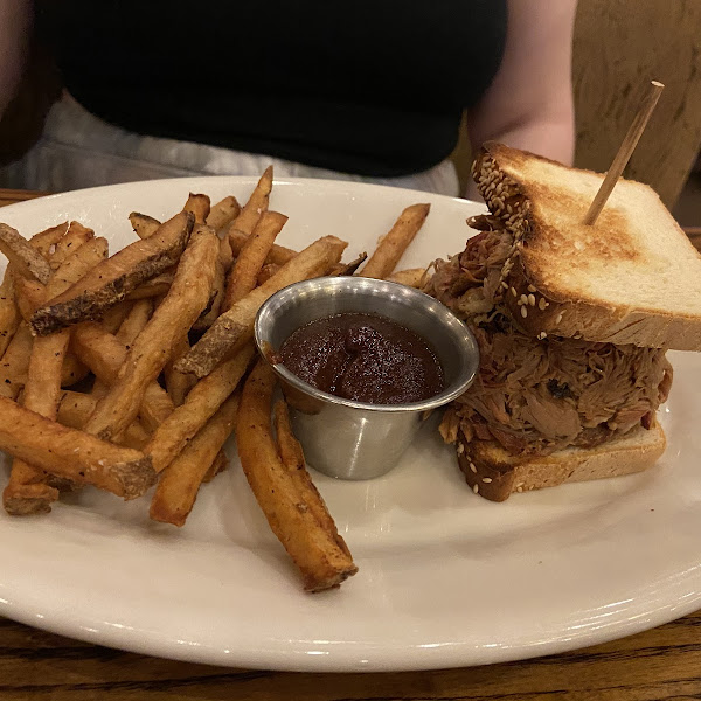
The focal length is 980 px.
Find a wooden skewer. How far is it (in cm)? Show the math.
Position in the image: (624, 151)
Endpoints: (588, 223), (659, 83)
Size in pixels = sqrt((659 - 588)^2 + (223 - 83)^2) = 157 px
Actual size: about 4.7 cm
Depth = focal length * actual size / size in pixels = 980 * 4.7 / 157 = 29.3 cm
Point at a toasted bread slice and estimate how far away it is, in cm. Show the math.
Position in the image: (559, 464)
Endpoints: (465, 473), (664, 450)
Size in pixels = sqrt((664 - 465)^2 + (473 - 450)^2) = 200 px
Actual size: about 6.2 cm
Depth = focal length * actual size / size in pixels = 980 * 6.2 / 200 = 30.4 cm
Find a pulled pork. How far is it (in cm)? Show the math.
Position in the image: (540, 370)
Endpoints: (428, 286), (626, 431)
Size in pixels = sqrt((626 - 428)^2 + (431 - 286)^2) = 245 px
Actual size: about 7.5 cm
Depth = focal length * actual size / size in pixels = 980 * 7.5 / 245 = 30.0 cm
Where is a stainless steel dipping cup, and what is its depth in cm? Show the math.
Position in the image: (348, 420)
Endpoints: (351, 478), (372, 279)
Size in pixels = sqrt((372 - 351)^2 + (478 - 279)^2) = 200 px
Actual size: about 6.0 cm
Depth = focal length * actual size / size in pixels = 980 * 6.0 / 200 = 29.4 cm
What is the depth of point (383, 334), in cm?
30.1
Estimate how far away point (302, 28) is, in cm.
37.8
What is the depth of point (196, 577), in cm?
24.9
